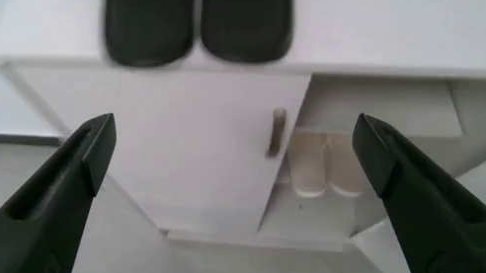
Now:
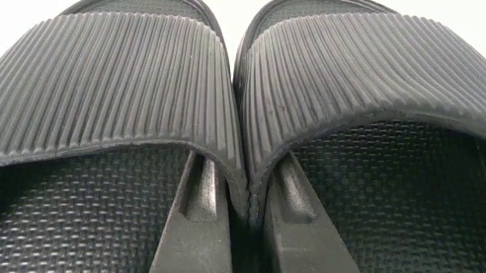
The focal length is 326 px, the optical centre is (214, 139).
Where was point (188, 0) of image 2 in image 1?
out of view
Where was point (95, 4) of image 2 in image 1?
out of view
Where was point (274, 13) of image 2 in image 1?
out of view
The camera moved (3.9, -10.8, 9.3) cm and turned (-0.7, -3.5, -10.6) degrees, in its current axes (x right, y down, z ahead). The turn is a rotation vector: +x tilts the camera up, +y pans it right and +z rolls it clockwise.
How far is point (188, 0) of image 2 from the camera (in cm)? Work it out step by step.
In image 1: out of view, so can't triangulate
Estimated depth ≈ 14.6 cm
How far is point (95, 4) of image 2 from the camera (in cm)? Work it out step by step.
In image 1: out of view, so can't triangulate
Estimated depth ≈ 14.3 cm
